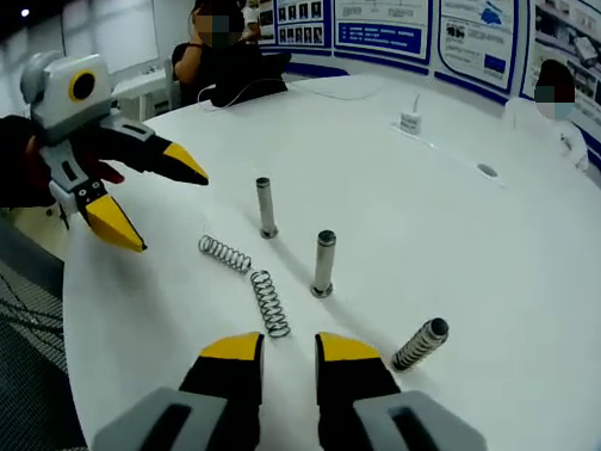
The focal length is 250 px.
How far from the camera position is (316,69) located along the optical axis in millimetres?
2785

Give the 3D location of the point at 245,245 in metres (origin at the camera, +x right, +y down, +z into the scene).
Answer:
(-0.050, 0.018, 0.224)

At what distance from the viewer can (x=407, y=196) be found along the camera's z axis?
0.913 ft

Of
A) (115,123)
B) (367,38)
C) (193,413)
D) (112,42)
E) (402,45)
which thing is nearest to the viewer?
(193,413)

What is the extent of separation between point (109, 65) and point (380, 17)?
13.076 ft

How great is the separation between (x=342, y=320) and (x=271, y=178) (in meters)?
0.197

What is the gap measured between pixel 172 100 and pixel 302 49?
2.461 metres

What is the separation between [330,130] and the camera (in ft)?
1.381

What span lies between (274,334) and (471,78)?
7.340 ft

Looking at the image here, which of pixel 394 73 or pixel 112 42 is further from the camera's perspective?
pixel 112 42

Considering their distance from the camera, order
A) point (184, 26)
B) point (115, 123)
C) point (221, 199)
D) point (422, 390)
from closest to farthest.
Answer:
point (422, 390) → point (115, 123) → point (221, 199) → point (184, 26)

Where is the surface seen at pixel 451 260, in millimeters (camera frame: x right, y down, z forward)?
(142, 34, 205)

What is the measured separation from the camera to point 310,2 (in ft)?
7.070

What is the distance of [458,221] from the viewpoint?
24.5cm

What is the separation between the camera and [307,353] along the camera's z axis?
151 mm

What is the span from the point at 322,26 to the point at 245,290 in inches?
125.06

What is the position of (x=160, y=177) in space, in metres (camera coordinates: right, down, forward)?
(-0.202, -0.069, 0.318)

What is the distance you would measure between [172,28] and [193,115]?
4226 mm

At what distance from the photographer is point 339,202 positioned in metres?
0.270

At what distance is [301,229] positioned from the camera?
238 millimetres

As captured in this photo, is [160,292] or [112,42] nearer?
[160,292]

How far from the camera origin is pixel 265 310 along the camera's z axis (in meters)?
0.168

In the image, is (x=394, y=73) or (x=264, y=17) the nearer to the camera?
(x=394, y=73)
